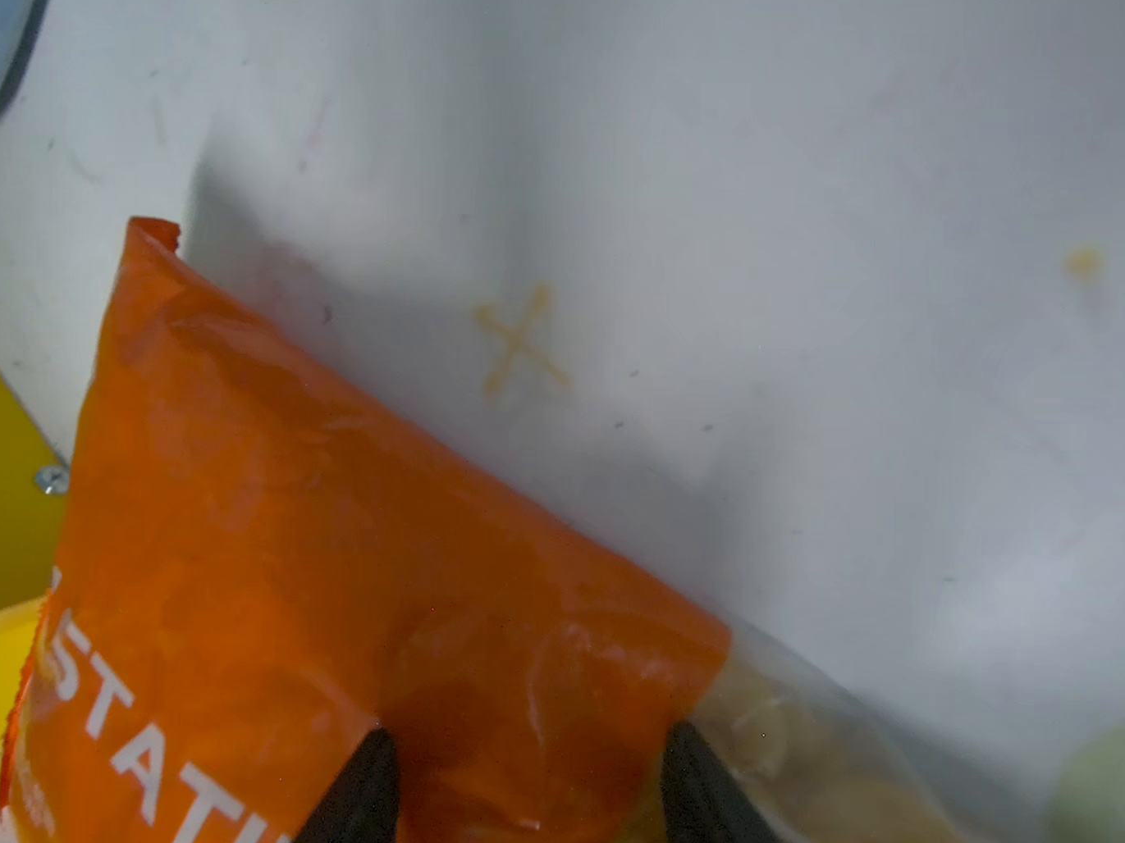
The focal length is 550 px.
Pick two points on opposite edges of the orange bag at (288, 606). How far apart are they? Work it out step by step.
Actual size ≈ 12.6 cm
Edges: (58, 553), (696, 700)
Apparent size = √((696 − 58)² + (700 − 553)²) = 655 px
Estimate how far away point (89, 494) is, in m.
0.110
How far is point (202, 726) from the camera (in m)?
0.094
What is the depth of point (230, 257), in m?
0.145
